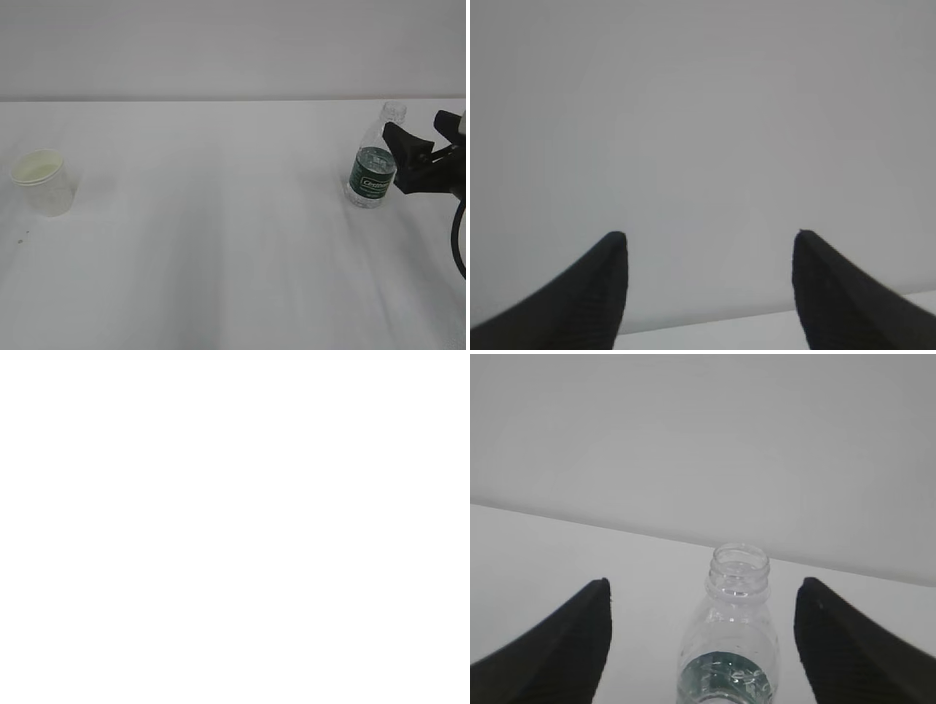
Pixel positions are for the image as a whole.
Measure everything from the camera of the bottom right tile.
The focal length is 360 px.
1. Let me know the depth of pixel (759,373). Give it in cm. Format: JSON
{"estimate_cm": 41.4}
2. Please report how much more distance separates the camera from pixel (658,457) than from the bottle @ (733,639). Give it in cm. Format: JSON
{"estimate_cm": 30.7}
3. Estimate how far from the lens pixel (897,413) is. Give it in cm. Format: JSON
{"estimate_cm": 40.1}
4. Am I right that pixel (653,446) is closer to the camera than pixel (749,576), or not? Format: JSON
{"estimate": false}
